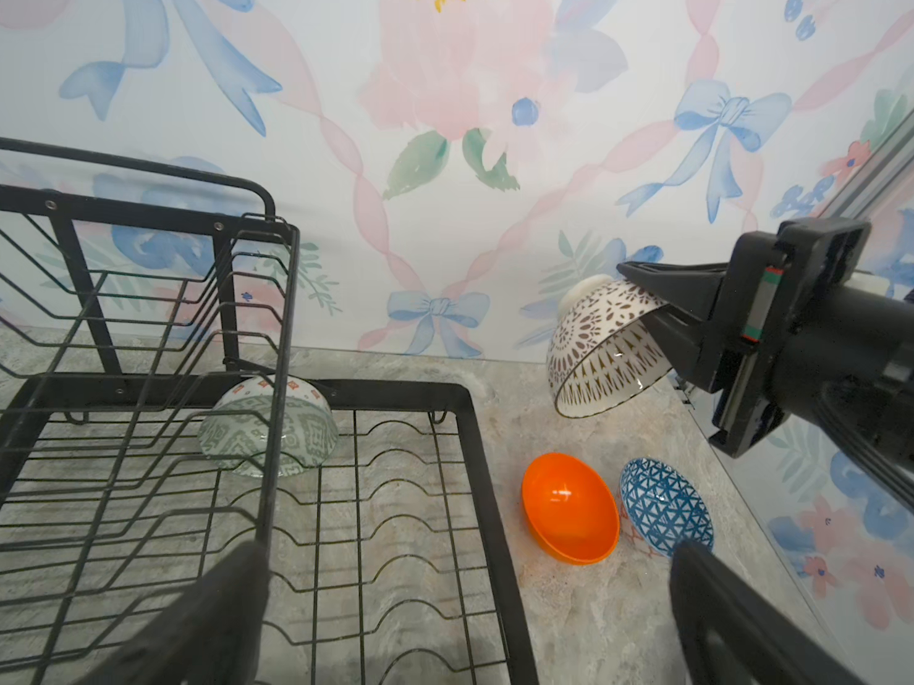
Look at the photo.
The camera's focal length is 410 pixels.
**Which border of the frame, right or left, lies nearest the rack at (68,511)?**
left

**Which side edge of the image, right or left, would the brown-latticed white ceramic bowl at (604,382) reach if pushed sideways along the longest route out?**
left

